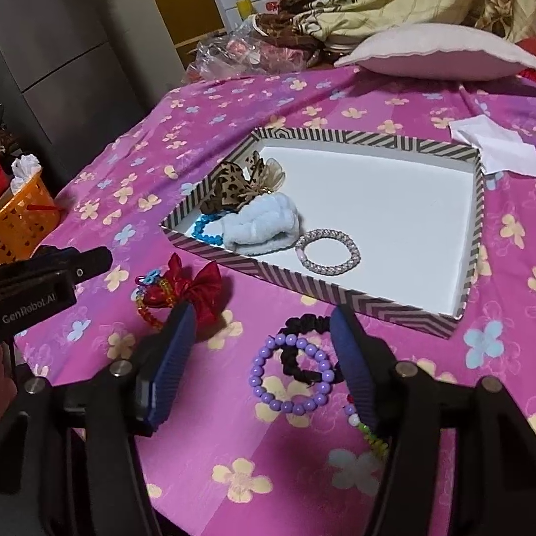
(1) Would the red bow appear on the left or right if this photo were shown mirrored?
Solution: right
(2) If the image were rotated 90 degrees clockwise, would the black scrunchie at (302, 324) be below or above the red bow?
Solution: below
